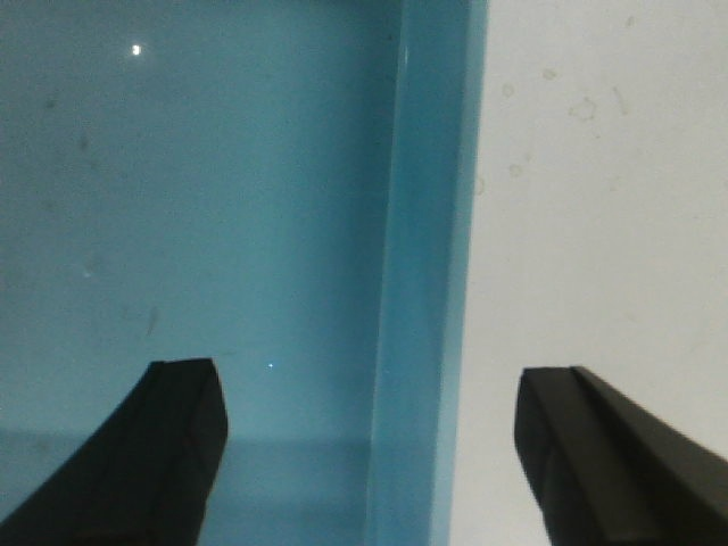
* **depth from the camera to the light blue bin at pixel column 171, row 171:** 8.1 inches
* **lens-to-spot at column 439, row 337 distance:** 8.4 inches
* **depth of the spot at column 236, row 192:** 8.2 inches
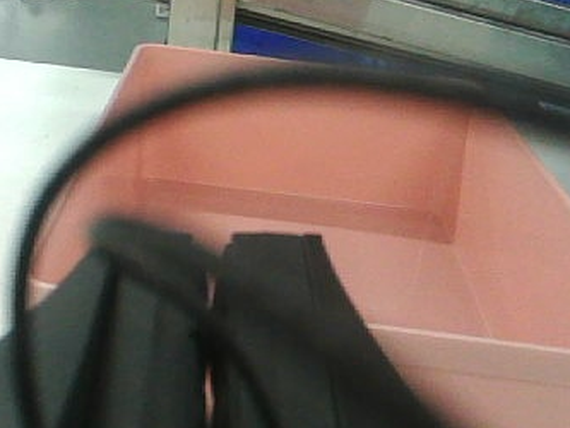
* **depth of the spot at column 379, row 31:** 32.6 inches
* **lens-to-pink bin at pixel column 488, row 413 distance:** 12.7 inches
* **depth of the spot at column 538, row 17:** 33.2 inches
